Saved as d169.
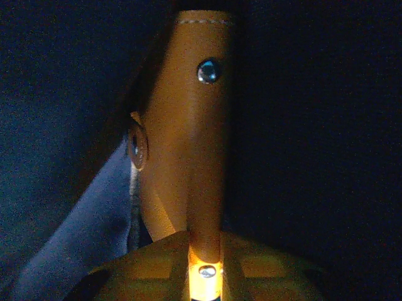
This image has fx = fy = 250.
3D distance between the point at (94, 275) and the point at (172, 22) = 75 mm
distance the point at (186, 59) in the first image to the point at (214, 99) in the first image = 16 mm
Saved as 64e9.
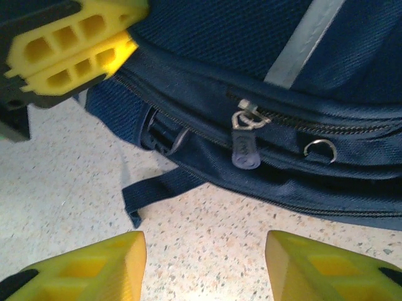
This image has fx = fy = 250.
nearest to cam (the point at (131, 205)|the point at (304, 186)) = The point at (304, 186)
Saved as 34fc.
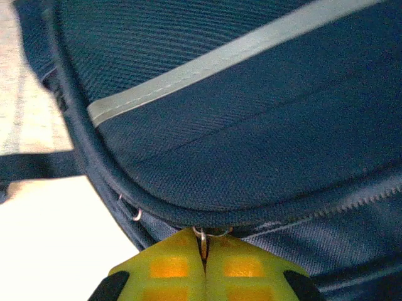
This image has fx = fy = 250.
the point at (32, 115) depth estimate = 230 mm
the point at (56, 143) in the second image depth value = 325 mm
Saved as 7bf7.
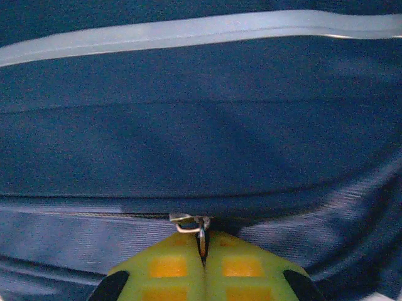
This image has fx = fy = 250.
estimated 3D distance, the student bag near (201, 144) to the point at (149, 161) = 20 mm
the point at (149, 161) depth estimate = 92 mm
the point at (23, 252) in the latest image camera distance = 108 mm
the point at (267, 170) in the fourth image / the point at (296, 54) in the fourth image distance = 47 mm
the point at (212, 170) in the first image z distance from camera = 88 mm
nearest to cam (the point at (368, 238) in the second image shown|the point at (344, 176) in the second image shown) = The point at (344, 176) in the second image shown
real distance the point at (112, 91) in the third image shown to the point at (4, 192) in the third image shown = 180 mm
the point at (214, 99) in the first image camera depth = 81 mm
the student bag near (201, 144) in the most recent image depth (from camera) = 91 mm
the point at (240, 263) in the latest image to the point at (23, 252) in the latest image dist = 99 mm
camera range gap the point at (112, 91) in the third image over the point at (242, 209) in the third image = 29 mm
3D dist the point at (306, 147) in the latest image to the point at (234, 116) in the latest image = 28 mm
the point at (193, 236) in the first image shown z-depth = 93 mm
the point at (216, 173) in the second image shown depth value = 158 mm
